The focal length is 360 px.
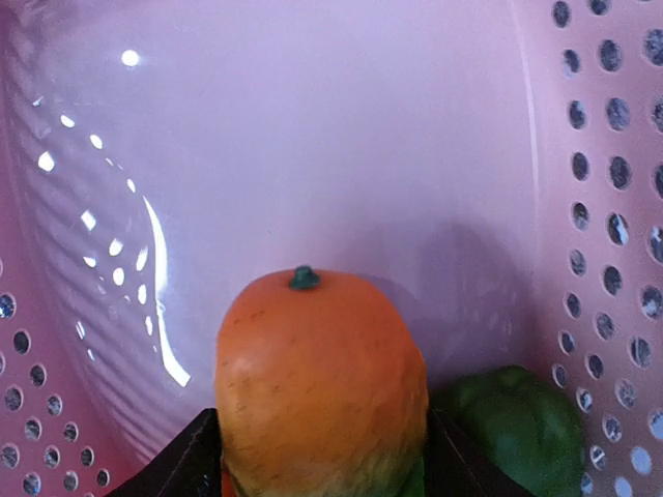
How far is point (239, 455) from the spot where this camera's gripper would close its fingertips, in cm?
2.9

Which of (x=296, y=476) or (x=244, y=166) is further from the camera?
(x=244, y=166)

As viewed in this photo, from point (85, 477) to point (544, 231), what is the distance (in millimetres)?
199

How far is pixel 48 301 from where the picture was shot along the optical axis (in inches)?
4.34

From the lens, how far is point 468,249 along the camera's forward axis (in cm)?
10.8

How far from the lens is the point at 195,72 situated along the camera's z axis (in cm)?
9.2

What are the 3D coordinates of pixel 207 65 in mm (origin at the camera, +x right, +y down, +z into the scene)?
(-34, -54, 92)

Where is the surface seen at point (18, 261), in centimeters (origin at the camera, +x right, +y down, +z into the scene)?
(-11.3, 0.5, 9.8)

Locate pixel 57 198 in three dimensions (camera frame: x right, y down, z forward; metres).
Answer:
(-0.096, -0.018, 0.103)

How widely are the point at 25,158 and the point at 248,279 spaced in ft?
0.326

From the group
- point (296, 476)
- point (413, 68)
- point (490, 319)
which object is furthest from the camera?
point (490, 319)

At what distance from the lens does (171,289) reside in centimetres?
11.2

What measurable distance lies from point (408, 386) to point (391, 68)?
8.7cm

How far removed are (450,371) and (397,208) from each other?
6.6 cm

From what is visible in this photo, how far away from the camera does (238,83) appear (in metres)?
0.094

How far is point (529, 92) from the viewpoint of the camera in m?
0.092

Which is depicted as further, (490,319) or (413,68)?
(490,319)

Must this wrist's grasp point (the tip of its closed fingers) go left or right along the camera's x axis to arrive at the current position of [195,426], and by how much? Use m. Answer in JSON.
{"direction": "left", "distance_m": 0.033}

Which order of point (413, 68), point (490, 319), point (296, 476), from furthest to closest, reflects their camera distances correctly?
1. point (490, 319)
2. point (413, 68)
3. point (296, 476)

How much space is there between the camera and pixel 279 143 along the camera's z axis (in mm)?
99

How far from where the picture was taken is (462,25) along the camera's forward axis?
0.288ft

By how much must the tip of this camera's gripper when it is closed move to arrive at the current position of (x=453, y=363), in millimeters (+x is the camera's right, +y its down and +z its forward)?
(48, -9, 27)

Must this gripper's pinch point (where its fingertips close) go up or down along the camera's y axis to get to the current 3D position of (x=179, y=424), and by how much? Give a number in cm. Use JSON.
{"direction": "down", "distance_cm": 2.3}

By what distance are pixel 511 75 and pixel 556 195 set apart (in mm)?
41

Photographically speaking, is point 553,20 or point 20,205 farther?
point 20,205

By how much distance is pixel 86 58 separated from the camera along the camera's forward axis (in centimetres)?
8.9

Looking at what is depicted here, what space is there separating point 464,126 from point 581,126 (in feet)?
0.119
